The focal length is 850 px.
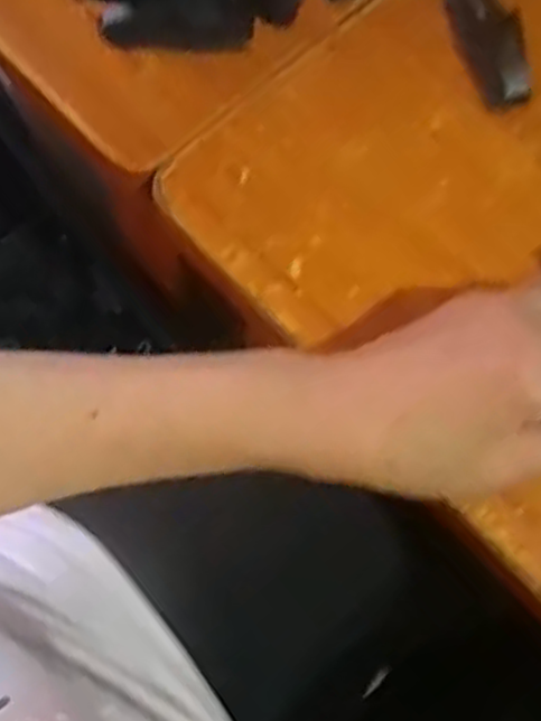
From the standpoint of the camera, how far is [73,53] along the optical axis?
16.61 inches

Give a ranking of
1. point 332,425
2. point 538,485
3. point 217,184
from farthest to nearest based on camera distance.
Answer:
point 217,184, point 538,485, point 332,425

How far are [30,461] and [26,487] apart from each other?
0.048ft

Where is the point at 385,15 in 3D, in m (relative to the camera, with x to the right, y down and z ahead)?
(0.058, -0.174, 0.429)

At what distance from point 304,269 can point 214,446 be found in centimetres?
10.4

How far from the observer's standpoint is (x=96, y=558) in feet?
1.460

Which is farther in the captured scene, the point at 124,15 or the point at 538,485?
the point at 124,15

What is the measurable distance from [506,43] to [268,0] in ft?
0.387

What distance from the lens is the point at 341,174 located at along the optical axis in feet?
1.319

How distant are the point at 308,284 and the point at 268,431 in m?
0.092

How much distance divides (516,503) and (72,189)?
0.528m

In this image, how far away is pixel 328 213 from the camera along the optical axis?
1.297 ft

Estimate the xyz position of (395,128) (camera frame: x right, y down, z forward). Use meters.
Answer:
(0.060, -0.112, 0.410)

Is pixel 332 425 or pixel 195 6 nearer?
pixel 332 425

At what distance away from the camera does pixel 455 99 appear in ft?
1.362

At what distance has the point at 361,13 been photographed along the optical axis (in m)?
0.429

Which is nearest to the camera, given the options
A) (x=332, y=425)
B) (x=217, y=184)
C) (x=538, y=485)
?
(x=332, y=425)

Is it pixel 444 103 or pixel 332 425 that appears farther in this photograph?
pixel 444 103

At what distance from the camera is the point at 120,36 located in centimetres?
41.8

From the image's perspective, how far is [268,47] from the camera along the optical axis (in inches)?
16.52

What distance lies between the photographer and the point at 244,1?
422 millimetres

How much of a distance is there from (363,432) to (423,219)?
12.7cm

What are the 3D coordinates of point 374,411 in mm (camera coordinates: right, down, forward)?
(38, 19, 316)
